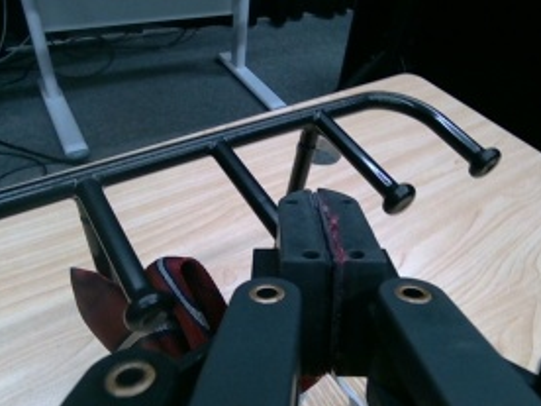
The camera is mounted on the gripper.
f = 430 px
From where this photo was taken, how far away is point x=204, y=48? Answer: 193.5 cm
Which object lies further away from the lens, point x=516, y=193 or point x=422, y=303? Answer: Point x=516, y=193
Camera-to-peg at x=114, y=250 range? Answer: 9.2 cm
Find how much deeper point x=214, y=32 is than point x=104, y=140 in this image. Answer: 65.7 cm
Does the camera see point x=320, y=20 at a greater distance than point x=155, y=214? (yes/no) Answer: Yes
